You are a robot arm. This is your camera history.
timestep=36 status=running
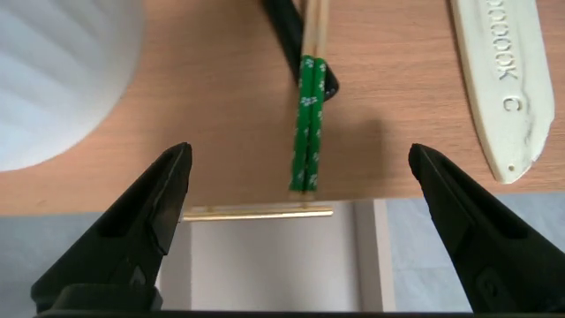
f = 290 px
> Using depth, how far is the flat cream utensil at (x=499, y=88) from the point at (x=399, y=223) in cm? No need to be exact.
Close to 82 centimeters.
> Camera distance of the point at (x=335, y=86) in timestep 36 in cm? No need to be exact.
The point at (x=335, y=86) in timestep 36 sits about 18 centimeters away.
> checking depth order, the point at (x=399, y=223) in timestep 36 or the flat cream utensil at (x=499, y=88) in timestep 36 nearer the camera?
Going with the flat cream utensil at (x=499, y=88) in timestep 36.
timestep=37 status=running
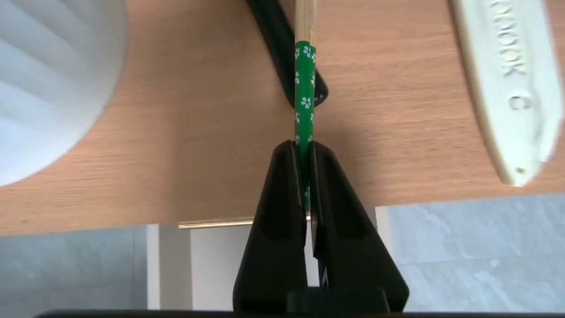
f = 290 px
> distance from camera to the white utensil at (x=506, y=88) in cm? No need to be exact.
The camera is 17 centimeters from the white utensil at (x=506, y=88).
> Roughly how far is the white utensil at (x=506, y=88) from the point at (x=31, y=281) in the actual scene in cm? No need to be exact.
129 centimeters
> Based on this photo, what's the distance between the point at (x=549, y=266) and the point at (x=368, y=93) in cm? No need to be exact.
My estimate is 110 centimeters.
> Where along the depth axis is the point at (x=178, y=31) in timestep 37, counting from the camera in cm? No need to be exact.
About 19 centimeters from the camera.
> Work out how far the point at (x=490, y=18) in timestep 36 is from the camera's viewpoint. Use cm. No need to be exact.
Looks like 18 centimeters.
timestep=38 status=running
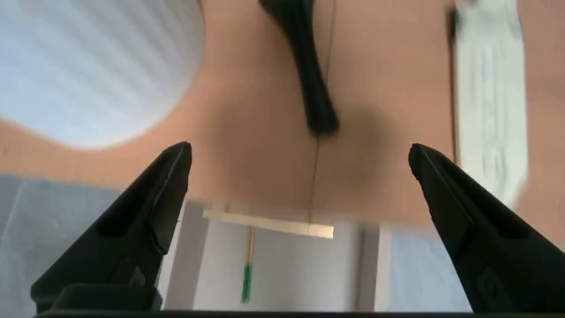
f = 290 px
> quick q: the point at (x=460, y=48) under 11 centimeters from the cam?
No.
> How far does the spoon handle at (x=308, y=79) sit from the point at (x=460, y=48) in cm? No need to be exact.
Roughly 12 centimeters in a straight line.
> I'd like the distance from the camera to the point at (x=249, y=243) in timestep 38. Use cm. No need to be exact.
The camera is 61 centimeters from the point at (x=249, y=243) in timestep 38.
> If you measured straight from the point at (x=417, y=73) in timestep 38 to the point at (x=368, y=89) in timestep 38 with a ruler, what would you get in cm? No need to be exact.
Just about 4 centimeters.
